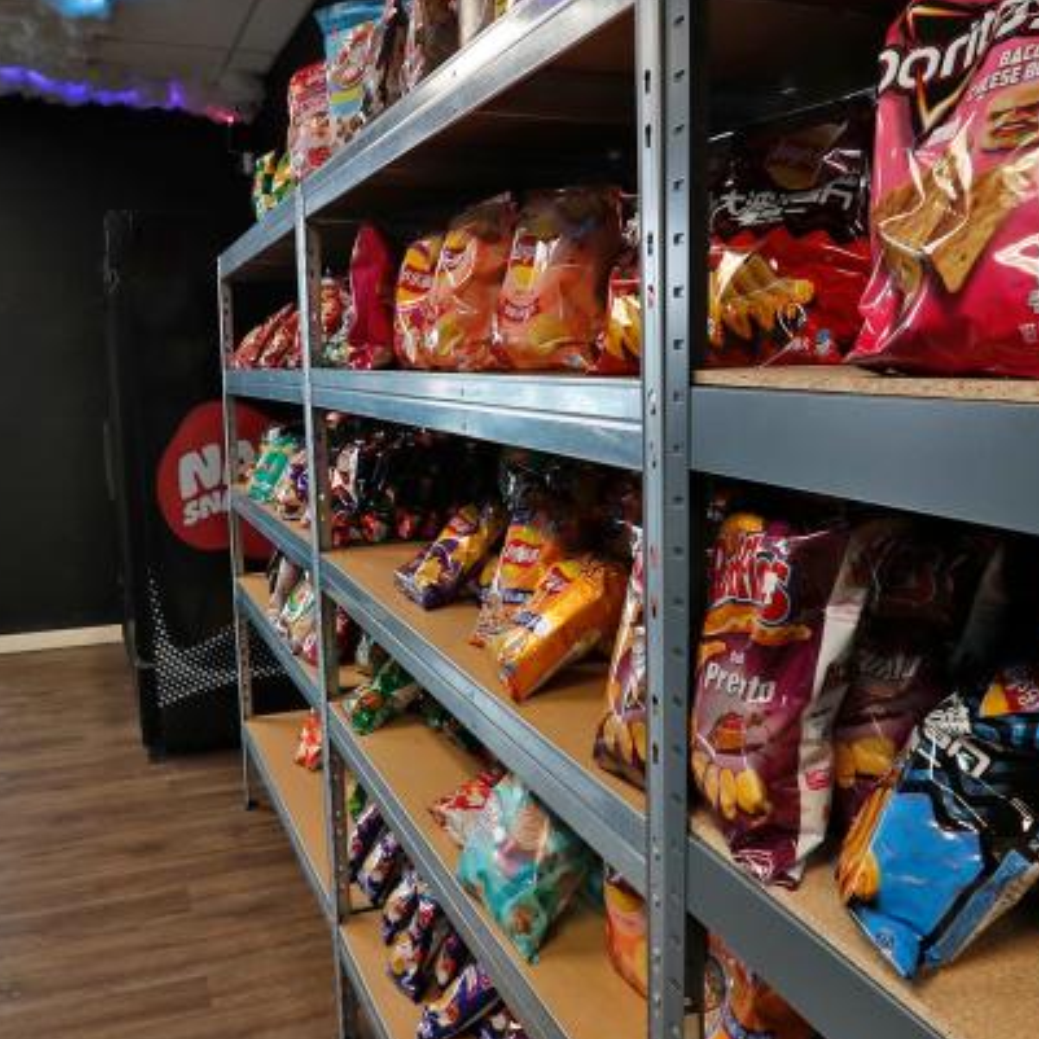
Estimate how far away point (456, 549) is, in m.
1.825
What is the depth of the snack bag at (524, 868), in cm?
138.2
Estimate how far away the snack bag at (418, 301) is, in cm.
167.1
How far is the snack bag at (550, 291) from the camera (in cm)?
127.9
